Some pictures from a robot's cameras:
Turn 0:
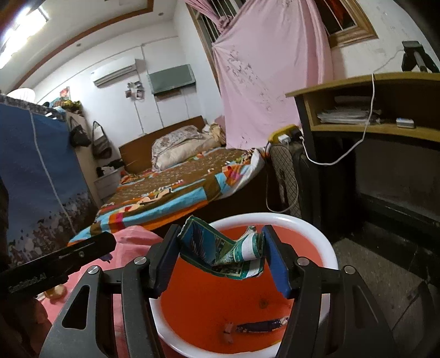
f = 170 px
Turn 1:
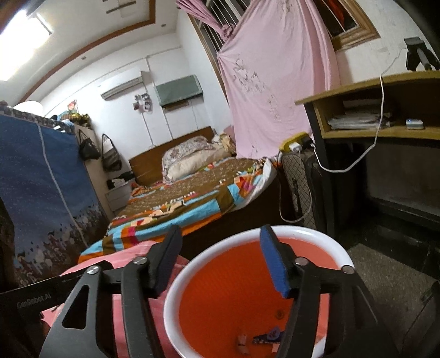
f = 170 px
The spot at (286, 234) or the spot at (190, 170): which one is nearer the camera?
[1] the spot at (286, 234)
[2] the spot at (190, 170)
[1] the spot at (286, 234)
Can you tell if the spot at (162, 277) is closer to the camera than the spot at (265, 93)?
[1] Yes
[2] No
[1] Yes
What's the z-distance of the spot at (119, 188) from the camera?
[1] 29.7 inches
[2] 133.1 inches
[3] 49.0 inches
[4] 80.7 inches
[4] 80.7 inches
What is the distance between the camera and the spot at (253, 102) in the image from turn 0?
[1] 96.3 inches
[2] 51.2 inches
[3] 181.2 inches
[2] 51.2 inches
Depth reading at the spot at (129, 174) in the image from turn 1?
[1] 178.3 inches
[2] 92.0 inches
[2] 92.0 inches
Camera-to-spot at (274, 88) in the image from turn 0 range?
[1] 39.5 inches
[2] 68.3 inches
[1] 39.5 inches
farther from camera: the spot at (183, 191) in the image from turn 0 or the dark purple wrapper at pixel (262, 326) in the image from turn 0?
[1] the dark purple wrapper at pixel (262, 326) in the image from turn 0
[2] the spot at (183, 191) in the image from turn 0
[2] the spot at (183, 191) in the image from turn 0
